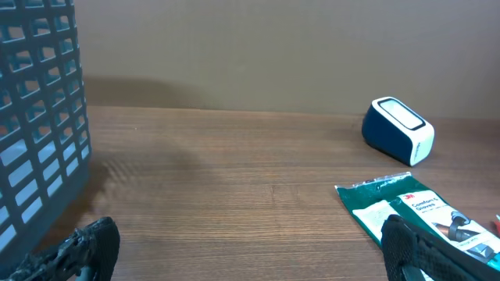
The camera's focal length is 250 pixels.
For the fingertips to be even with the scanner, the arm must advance 34.4 cm.
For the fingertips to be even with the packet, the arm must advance 18.7 cm.
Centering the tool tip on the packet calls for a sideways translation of 21.5 cm right.
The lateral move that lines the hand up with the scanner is 26.3 cm right.
